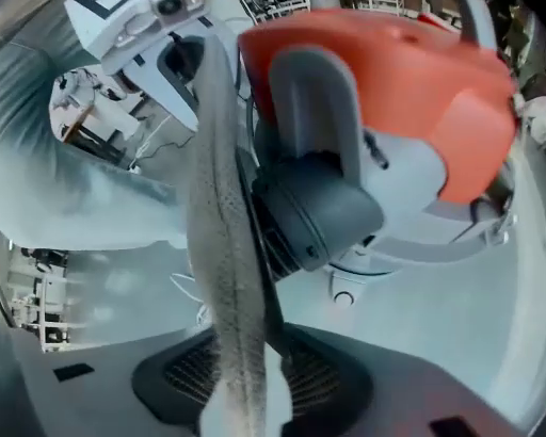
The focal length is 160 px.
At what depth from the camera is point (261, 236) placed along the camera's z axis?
0.079 metres

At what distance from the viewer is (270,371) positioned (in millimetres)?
301

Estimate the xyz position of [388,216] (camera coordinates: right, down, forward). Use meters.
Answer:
(0.057, -0.002, 0.072)

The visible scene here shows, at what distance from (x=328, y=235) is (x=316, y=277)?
310 millimetres

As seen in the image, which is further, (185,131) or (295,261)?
(185,131)

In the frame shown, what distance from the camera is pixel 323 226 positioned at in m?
0.067

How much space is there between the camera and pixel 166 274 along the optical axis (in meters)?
0.500

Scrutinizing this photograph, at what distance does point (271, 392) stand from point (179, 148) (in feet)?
3.692

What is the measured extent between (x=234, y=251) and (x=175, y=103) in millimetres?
124

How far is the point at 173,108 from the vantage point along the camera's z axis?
104 millimetres

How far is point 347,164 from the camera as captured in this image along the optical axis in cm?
5.9

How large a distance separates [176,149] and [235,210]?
0.974 m

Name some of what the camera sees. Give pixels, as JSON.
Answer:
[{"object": "dust bag", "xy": [224, 232]}]

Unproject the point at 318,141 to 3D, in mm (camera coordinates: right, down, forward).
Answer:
(19, -33, 66)

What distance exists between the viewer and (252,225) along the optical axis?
0.079 meters

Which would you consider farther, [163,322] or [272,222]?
[163,322]

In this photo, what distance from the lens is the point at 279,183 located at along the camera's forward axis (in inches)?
2.82
